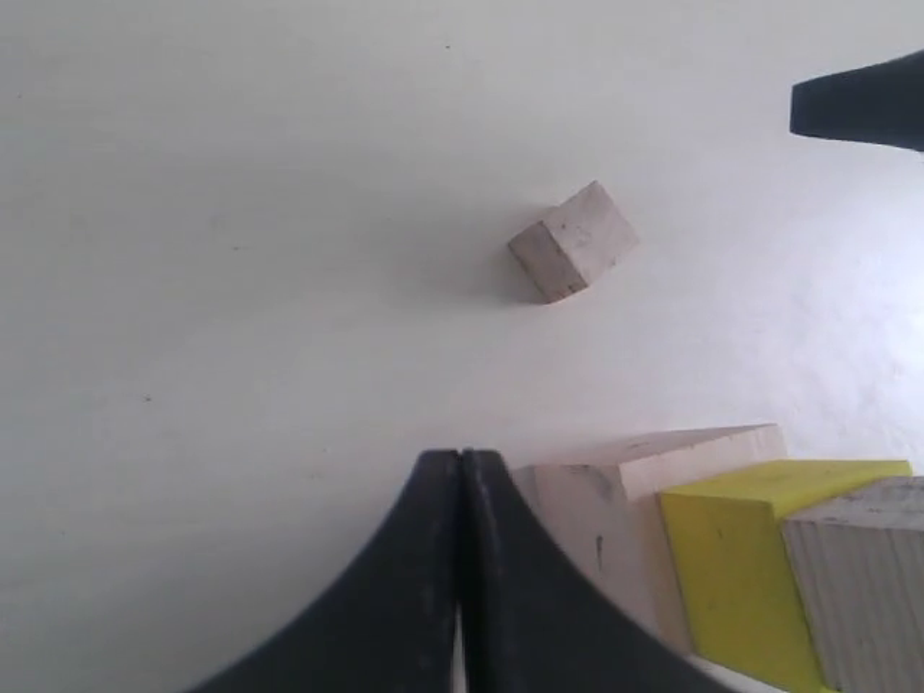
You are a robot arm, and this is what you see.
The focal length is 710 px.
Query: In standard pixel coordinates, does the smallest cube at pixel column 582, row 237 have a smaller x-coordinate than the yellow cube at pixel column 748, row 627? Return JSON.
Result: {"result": "yes"}
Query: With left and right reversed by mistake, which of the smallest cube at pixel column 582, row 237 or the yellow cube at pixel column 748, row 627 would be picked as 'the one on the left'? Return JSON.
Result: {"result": "the yellow cube"}
